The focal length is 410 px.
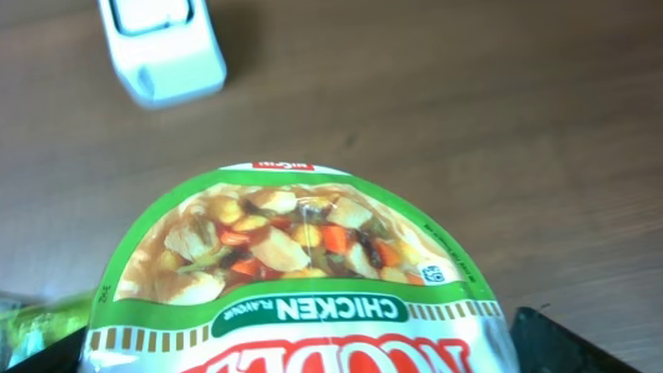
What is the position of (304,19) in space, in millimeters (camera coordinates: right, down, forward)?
(-29, -177, 424)

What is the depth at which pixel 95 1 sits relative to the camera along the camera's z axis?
449 mm

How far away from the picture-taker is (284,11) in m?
0.430

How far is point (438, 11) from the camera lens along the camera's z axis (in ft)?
1.358

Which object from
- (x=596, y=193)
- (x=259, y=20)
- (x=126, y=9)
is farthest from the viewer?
(x=259, y=20)

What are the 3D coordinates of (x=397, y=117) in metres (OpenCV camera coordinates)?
(0.060, -0.062, 0.366)

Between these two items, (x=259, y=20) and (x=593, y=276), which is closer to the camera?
(x=593, y=276)

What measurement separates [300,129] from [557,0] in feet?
0.973

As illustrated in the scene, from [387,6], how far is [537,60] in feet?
0.519

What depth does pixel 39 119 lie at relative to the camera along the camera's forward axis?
0.398 metres

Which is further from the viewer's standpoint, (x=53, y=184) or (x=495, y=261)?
(x=53, y=184)

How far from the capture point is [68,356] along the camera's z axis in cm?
6.8

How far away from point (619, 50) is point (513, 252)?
0.764ft

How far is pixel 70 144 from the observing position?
382 millimetres

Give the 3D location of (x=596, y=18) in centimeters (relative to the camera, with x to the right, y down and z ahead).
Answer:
(26.1, -16.7, 39.5)

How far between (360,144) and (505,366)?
28.6cm

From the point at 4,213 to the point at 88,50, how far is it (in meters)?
0.190

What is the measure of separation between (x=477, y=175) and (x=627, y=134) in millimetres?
134

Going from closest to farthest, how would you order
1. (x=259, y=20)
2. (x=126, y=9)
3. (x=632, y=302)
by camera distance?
(x=632, y=302) < (x=126, y=9) < (x=259, y=20)

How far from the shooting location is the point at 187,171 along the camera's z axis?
35.9cm

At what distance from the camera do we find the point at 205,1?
351 mm

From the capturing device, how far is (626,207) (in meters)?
0.317

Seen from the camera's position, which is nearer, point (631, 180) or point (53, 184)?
point (631, 180)
